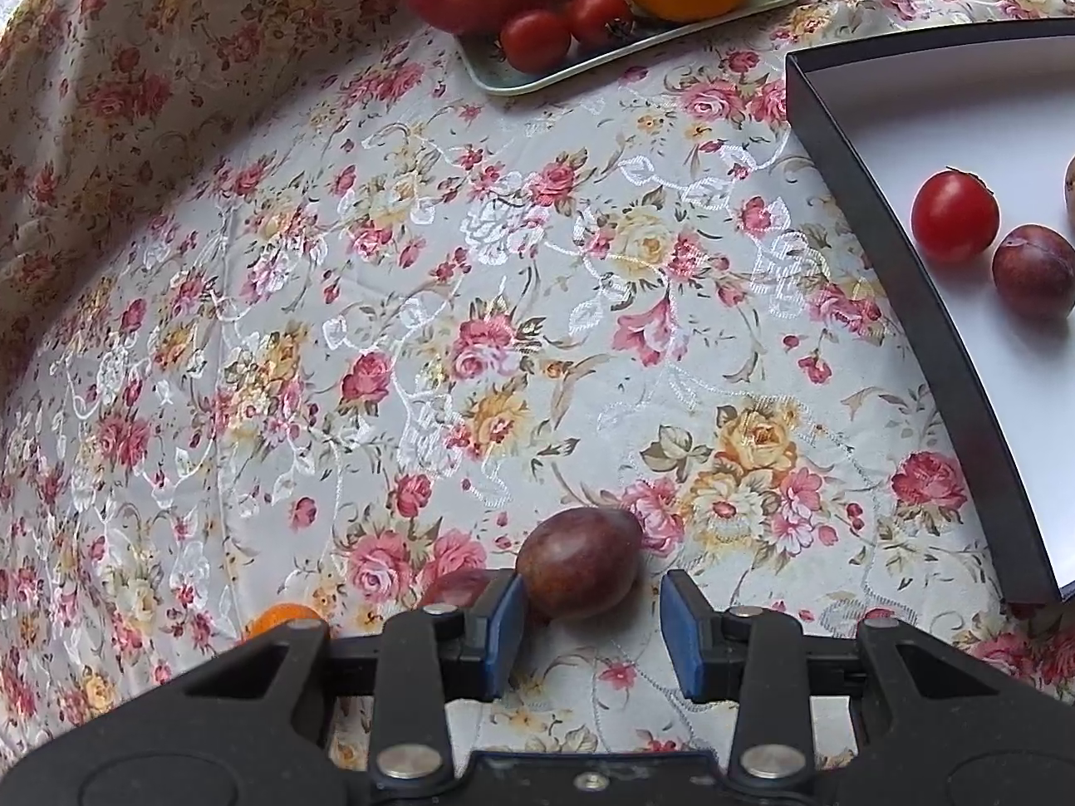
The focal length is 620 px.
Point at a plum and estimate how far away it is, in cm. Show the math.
Position in the image: (581, 562)
Opposite edges: (562, 511), (606, 609)
Size in the image = sqrt((606 - 562)**2 + (609 - 511)**2) = 107 px
Real size ~ 3.3 cm
Depth = focal length * real size / size in the image = 620 * 3.3 / 107 = 19.1 cm
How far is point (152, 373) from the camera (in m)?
0.28
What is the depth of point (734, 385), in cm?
21.2
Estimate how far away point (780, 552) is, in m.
0.20
